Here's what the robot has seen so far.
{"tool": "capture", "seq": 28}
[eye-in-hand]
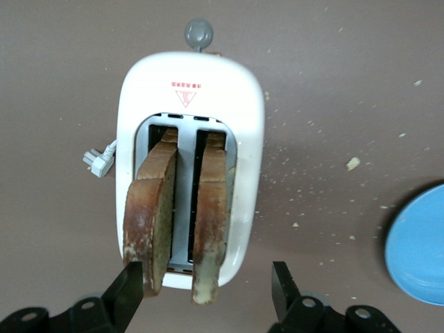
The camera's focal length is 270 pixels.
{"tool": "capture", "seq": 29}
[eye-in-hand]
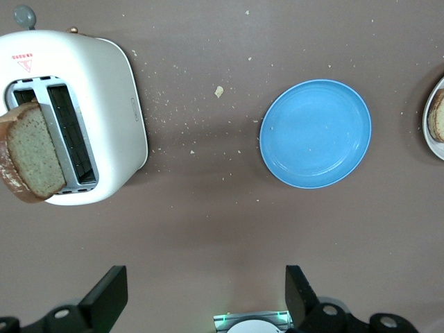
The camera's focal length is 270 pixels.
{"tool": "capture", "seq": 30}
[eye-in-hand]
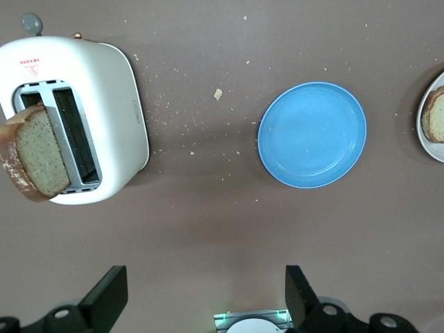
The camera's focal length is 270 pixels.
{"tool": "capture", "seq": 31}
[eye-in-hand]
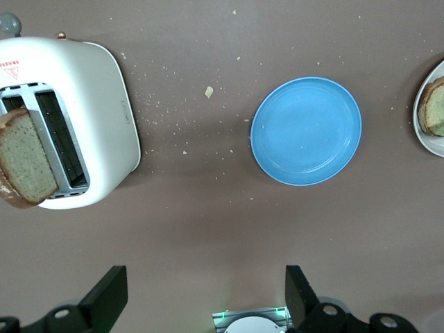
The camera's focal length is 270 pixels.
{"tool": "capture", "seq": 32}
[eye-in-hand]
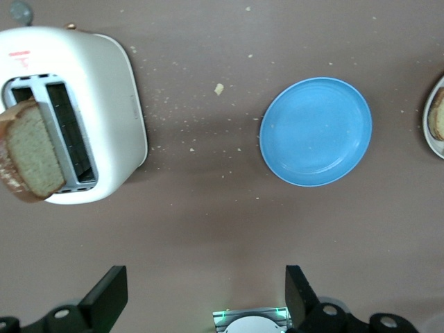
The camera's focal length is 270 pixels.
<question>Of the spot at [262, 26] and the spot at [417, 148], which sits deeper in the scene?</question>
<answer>Probably the spot at [417, 148].</answer>
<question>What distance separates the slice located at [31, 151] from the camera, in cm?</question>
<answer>About 30.1cm from the camera.</answer>
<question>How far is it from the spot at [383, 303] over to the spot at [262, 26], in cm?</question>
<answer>Approximately 68.4cm.</answer>
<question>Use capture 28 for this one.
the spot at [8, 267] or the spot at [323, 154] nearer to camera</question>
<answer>Going with the spot at [323, 154].</answer>
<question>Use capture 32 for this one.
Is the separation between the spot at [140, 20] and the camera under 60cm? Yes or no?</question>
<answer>yes</answer>
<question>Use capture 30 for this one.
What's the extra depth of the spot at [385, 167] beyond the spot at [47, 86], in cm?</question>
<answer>About 20.1cm.</answer>
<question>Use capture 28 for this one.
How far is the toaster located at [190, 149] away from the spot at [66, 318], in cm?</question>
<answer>Roughly 15.1cm.</answer>
